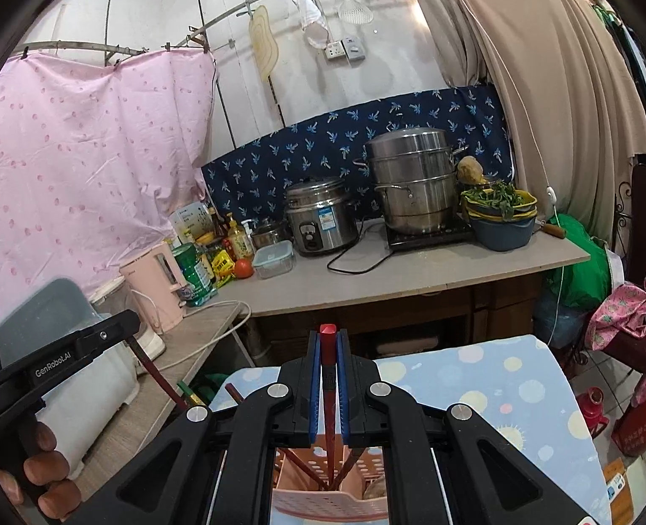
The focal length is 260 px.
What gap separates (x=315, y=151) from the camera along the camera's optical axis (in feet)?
3.468

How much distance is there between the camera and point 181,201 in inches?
42.68

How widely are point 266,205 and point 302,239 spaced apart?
16.22 inches

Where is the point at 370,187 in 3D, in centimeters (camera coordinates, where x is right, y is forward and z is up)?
(20.5, 110.1, 33.0)

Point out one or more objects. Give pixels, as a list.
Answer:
- red-tipped chopstick (328,371)

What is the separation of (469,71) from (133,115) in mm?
1423

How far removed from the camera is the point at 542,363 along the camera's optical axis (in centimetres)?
30.3

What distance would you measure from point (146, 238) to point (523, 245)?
1.290 meters

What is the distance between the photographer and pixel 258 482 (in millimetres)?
40

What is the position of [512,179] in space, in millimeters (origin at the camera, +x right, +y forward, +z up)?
(765, 817, 350)

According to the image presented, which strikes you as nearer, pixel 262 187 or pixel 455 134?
pixel 455 134

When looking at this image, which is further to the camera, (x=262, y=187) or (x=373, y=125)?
(x=262, y=187)

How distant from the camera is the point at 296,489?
0.196 meters

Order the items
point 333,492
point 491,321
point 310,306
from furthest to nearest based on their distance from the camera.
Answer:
point 491,321
point 310,306
point 333,492

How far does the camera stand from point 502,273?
0.543 meters

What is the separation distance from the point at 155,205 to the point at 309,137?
71.9cm

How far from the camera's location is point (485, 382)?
32.8 centimetres

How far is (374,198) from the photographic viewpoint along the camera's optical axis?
1133 millimetres
